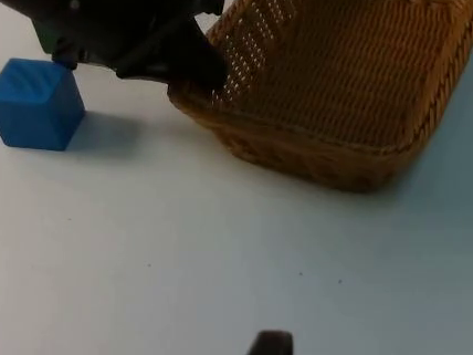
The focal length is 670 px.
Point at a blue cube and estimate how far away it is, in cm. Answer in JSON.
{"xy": [34, 102], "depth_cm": 50.0}
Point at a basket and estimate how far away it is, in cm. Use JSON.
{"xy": [346, 41], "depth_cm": 62.1}
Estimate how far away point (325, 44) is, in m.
0.62
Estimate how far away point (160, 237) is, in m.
0.48
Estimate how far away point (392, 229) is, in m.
0.49
